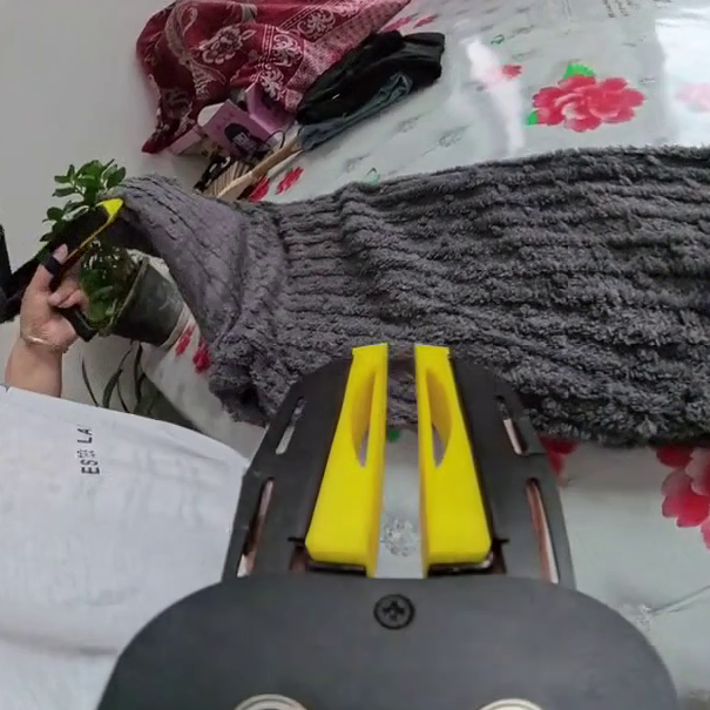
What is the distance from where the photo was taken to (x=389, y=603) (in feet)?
0.153

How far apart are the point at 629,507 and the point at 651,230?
0.661ft

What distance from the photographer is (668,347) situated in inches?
6.00

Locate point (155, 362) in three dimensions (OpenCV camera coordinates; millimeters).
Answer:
(-616, 20, 920)

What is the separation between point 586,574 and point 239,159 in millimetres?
1135

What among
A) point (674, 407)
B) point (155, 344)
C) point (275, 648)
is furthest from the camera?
point (155, 344)

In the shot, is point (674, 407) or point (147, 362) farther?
point (147, 362)

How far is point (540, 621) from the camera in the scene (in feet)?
0.125

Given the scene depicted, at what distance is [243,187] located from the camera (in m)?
0.815

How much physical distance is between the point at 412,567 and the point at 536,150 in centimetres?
45.0

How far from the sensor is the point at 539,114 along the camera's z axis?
31.9cm

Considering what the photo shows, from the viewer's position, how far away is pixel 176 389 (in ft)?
2.347

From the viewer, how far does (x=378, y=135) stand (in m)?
0.537

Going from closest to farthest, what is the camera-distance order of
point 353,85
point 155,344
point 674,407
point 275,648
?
point 275,648 → point 674,407 → point 353,85 → point 155,344

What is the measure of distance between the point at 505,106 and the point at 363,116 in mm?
341

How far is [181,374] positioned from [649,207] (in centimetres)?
85.5

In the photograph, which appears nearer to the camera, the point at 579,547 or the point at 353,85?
the point at 579,547

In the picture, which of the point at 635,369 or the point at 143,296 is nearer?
the point at 635,369

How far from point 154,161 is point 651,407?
4.971 ft

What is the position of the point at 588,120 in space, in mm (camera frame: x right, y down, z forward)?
(270, -282, 269)

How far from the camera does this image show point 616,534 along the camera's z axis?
0.157m

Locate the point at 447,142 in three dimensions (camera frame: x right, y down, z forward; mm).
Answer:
(129, -309, 409)

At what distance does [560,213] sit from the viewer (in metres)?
0.229
